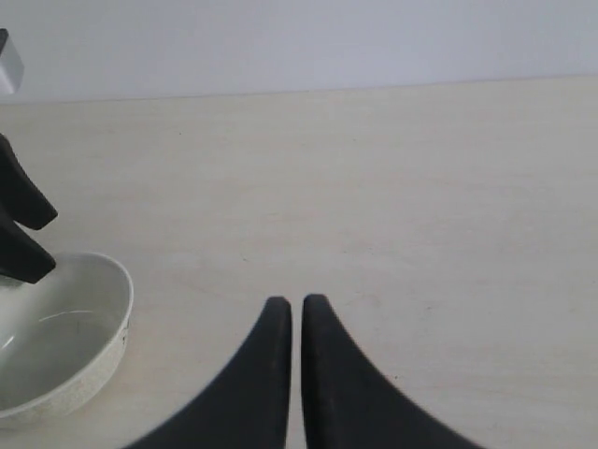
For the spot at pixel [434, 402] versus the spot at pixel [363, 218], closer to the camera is the spot at pixel [434, 402].
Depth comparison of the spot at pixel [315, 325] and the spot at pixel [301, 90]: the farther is the spot at pixel [301, 90].
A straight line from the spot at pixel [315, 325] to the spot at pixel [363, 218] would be 0.327 m long.
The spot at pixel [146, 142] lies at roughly 0.588 m from the camera.
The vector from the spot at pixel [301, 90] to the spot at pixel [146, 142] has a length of 0.229 m.
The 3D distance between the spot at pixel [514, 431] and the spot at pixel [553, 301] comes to 0.110 m.
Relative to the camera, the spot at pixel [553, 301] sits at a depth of 0.329 m.
